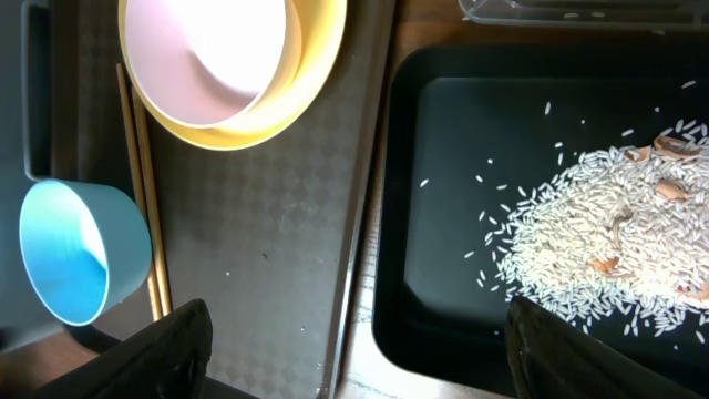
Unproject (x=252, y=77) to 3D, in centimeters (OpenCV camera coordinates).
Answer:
(-7.3, -8.9, 26.4)

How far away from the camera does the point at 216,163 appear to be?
28.5cm

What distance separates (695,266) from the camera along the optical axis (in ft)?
0.62

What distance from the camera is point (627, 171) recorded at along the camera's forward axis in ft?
0.64

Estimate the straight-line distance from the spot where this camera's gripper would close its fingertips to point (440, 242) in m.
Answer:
0.15

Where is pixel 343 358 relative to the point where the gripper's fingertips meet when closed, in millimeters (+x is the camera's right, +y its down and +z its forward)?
(-5, 88, 180)

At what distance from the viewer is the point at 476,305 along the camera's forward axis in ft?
0.77

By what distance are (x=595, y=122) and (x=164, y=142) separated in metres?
0.31

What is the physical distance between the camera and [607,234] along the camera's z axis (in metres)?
0.20

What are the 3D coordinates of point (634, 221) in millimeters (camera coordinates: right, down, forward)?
(154, 13, 194)

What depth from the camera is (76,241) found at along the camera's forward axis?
33.5cm

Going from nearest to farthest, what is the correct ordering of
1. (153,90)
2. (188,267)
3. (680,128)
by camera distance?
(680,128)
(153,90)
(188,267)

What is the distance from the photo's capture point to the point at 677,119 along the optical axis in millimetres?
187

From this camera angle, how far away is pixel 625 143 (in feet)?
0.64

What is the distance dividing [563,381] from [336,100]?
214 mm

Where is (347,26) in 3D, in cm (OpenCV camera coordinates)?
(-0.3, -11.4, 23.7)

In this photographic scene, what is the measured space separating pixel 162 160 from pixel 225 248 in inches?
3.67

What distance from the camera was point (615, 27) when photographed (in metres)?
0.19

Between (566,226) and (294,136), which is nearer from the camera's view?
(566,226)

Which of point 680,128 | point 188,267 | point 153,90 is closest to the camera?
point 680,128

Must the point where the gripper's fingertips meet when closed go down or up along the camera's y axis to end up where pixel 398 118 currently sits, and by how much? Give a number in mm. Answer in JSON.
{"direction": "up", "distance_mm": 83}

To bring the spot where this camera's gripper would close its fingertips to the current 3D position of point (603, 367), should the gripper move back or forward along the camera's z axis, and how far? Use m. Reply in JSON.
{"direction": "back", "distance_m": 0.036}

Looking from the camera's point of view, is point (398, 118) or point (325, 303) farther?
point (325, 303)

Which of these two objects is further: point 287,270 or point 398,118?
point 287,270

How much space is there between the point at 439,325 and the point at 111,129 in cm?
31.8

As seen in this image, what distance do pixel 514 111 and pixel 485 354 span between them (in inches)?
6.00

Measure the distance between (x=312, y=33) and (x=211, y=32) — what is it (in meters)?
0.09
